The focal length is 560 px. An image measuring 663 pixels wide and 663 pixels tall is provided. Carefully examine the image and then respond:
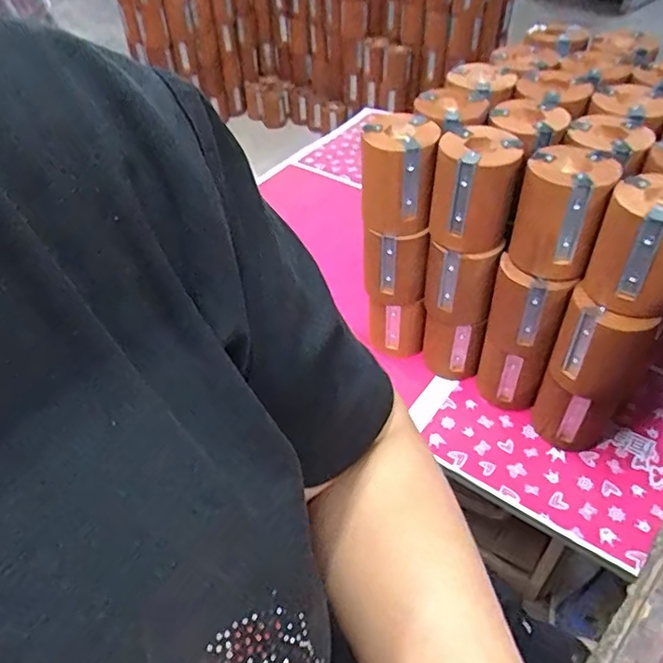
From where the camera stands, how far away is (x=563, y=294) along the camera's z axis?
1.828 ft

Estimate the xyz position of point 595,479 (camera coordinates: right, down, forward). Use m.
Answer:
(0.293, 0.165, 0.627)

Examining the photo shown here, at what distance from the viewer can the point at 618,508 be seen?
0.601 metres

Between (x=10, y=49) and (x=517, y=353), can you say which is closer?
(x=10, y=49)

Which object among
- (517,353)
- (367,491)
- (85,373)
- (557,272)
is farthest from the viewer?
(517,353)

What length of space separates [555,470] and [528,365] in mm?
124

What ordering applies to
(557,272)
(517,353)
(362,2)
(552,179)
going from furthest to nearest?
(362,2) > (517,353) > (557,272) > (552,179)

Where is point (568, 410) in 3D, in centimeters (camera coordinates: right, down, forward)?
(25.4, 8.5, 60.7)

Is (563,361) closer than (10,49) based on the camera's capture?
No

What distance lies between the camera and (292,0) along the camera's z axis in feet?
5.850

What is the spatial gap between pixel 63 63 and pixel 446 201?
0.459 m

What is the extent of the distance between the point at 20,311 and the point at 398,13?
1758 mm

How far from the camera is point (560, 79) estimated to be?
2.158 ft

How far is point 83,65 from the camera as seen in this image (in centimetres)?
15.5

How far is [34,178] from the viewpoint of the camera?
0.459 ft

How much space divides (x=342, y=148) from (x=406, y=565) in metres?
1.060

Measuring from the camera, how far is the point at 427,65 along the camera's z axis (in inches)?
63.36

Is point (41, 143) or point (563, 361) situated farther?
point (563, 361)

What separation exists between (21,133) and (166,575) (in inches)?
4.58

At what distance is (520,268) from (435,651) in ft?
1.471

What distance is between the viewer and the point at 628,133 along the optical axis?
1.858 ft

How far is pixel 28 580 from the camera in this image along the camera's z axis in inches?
4.77

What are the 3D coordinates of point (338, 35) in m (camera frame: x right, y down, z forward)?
(0.021, -0.899, 1.717)
